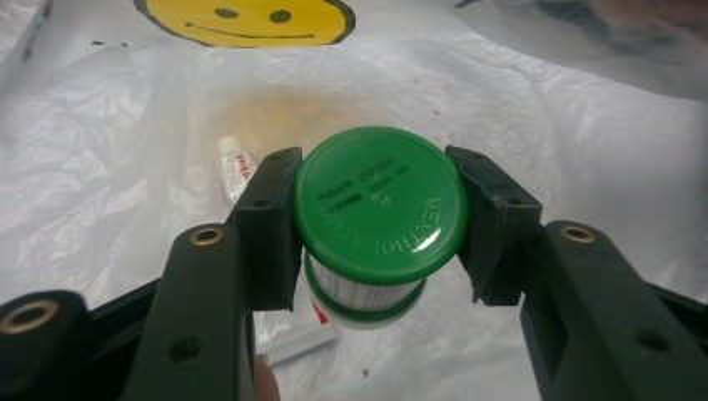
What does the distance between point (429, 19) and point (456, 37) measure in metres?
0.030

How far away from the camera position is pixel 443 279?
0.606 ft

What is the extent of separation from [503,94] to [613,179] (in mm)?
98

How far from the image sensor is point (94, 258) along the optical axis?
0.178m

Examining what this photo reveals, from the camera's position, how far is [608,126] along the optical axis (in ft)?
0.866

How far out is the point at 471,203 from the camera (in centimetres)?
7.7

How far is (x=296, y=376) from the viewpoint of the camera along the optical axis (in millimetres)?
154

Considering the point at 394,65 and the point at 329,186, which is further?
the point at 394,65

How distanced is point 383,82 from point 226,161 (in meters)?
0.139

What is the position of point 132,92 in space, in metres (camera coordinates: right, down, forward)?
(-0.153, -0.075, 0.248)

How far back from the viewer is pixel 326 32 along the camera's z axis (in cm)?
22.0

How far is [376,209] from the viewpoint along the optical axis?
0.245 feet

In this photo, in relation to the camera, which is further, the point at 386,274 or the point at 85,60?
the point at 85,60

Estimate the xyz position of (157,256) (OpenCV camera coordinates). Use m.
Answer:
(-0.098, 0.028, 0.181)

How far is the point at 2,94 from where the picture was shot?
235mm

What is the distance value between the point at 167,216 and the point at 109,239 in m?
0.029

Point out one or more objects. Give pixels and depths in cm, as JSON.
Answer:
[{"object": "green lid", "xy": [379, 204], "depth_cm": 7.5}, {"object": "small white tube", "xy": [234, 167], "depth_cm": 20.2}]

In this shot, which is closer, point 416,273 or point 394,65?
point 416,273
